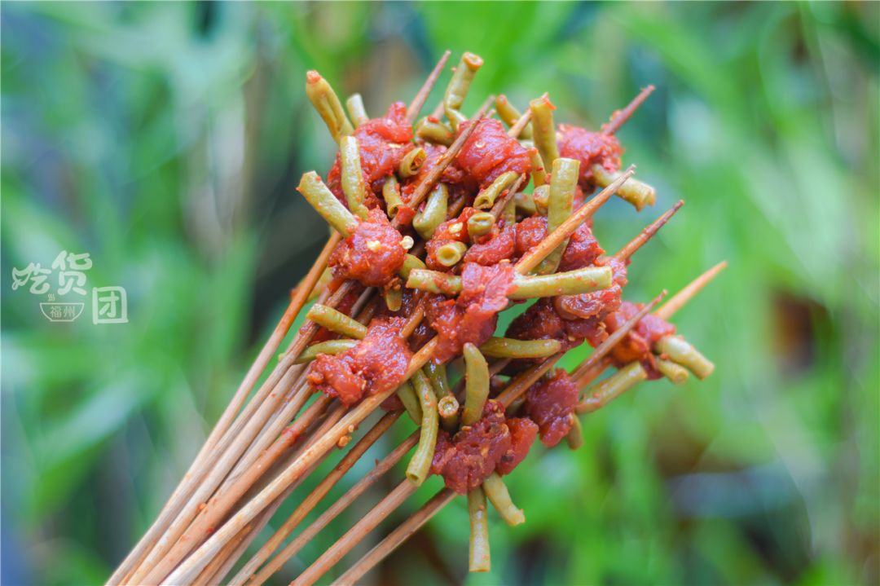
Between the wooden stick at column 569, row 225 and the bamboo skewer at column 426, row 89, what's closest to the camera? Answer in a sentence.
Of the wooden stick at column 569, row 225 and the bamboo skewer at column 426, row 89, the one in front from the camera's view is the wooden stick.
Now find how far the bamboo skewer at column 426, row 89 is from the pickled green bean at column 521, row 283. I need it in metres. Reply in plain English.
Straight-line distance, the pickled green bean at column 521, row 283 to the bamboo skewer at column 426, row 89: 0.059 m.
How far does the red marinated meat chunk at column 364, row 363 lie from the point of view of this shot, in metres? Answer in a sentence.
The estimated depth of the red marinated meat chunk at column 364, row 363 from the camera is 0.173 m.
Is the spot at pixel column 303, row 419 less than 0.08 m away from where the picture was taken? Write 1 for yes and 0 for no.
0
